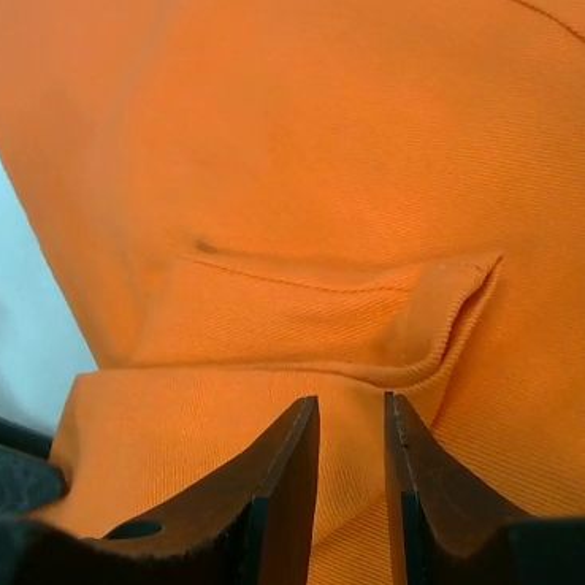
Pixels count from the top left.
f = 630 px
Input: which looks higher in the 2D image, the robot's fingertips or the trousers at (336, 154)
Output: the trousers at (336, 154)
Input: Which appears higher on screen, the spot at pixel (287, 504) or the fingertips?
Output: the fingertips
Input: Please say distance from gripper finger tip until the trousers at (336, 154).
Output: roughly 125 mm
